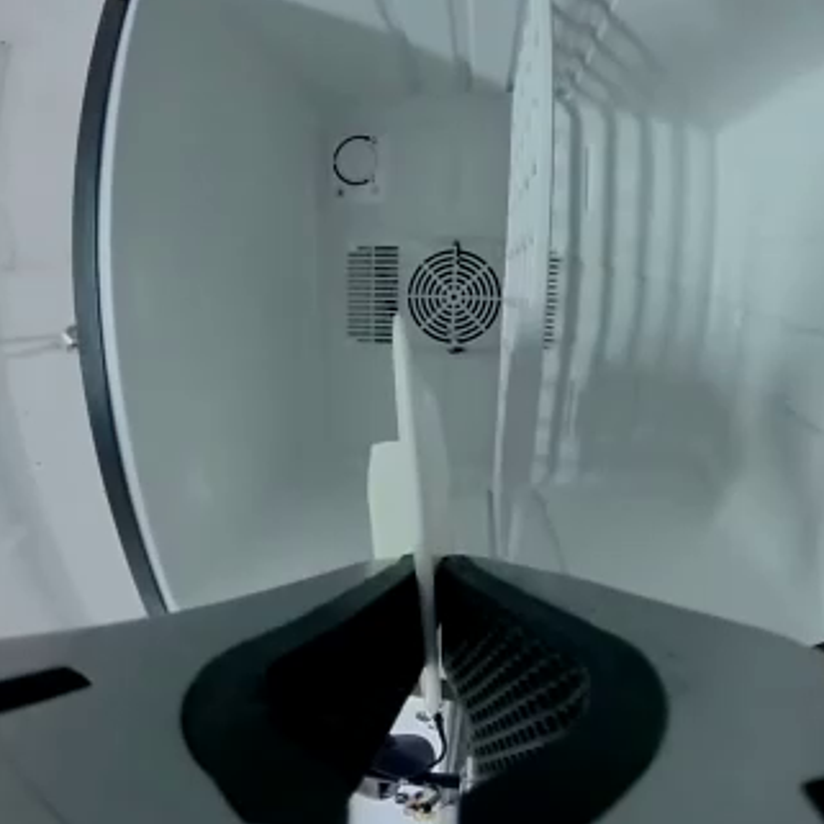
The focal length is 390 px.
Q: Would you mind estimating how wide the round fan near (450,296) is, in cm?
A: My estimate is 8.7 centimetres.
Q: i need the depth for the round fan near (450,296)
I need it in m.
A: Its depth is about 0.362 metres.
